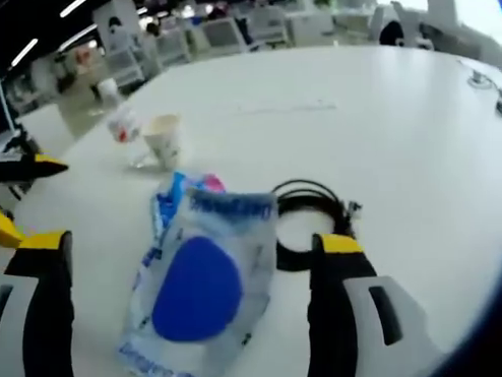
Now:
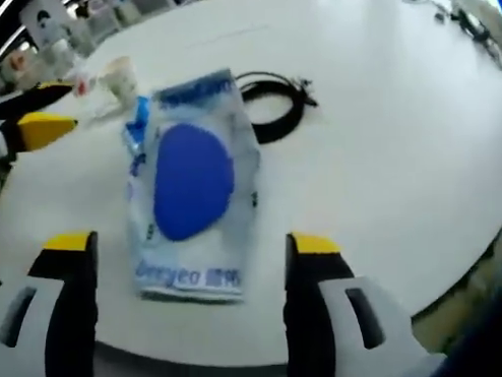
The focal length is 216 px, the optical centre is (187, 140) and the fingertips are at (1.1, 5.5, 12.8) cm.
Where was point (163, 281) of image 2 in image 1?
[139, 366]
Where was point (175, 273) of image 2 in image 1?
[152, 365]
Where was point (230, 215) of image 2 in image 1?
[220, 341]
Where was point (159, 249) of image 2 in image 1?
[146, 339]
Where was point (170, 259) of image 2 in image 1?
[152, 352]
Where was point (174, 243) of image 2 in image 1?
[162, 340]
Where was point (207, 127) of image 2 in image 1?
[230, 252]
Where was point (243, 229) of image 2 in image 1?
[227, 358]
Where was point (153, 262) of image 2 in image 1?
[137, 348]
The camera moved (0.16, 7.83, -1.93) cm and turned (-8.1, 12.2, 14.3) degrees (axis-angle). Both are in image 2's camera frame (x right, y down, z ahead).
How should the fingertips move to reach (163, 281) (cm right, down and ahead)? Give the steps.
Same point in image 1: (139, 366)
Lens distortion: too large to triangulate
Depth by eye ~ 14.7 cm
Right of the camera ~ -2.0 cm
Down from the camera ~ 11.4 cm
From the fingertips = (right, down, depth) - fingertips = (-2.0, 11.4, 14.7) - (1.1, 5.5, 12.8) = (-3.1, 5.9, 1.9) cm
Between the fingers? no
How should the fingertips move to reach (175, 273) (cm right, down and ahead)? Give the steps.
Same point in image 1: (152, 365)
Lens distortion: too large to triangulate
Depth by eye ~ 15.1 cm
Right of the camera ~ -1.0 cm
Down from the camera ~ 10.9 cm
From the fingertips = (right, down, depth) - fingertips = (-1.0, 10.9, 15.1) - (1.1, 5.5, 12.8) = (-2.1, 5.4, 2.3) cm
Between the fingers? no
